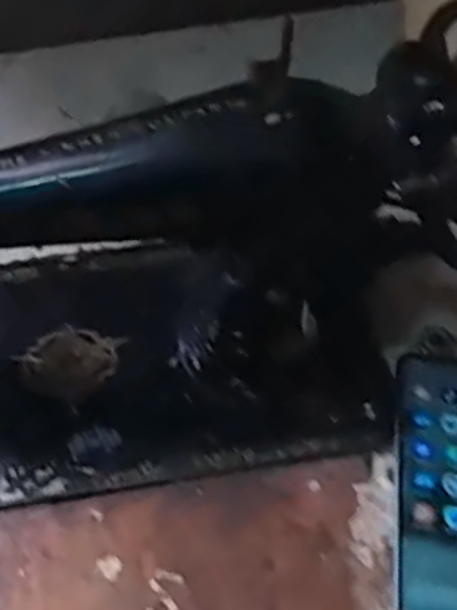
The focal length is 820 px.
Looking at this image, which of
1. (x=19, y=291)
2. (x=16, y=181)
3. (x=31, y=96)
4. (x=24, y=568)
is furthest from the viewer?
(x=31, y=96)

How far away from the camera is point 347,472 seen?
466mm

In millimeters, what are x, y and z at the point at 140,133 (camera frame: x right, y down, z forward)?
(-41, -80, 380)

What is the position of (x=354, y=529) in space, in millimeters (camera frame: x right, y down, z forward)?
(66, 119, 443)

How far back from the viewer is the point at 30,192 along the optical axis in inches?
15.05

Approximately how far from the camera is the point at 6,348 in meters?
0.509

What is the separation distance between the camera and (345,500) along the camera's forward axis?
0.454 meters

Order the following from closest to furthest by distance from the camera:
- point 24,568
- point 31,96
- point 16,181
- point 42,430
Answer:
point 16,181 < point 24,568 < point 42,430 < point 31,96

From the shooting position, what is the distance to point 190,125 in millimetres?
376

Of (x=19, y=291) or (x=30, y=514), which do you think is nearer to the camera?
(x=30, y=514)

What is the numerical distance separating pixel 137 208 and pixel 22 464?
0.566 feet

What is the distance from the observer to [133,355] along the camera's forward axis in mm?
514

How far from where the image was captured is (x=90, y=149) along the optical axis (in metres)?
0.378

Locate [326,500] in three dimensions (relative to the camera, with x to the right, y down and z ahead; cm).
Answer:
(5.3, 10.6, 45.4)

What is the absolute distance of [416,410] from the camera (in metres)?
0.480

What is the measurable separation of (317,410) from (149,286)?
0.138 m

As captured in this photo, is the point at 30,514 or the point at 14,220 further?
the point at 30,514

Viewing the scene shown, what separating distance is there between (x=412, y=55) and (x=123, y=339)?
0.804 ft

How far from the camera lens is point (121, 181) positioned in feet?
1.260

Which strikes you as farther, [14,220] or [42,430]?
[42,430]

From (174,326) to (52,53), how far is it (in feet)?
1.056

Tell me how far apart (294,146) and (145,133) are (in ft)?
0.227

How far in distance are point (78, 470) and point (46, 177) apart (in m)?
0.174
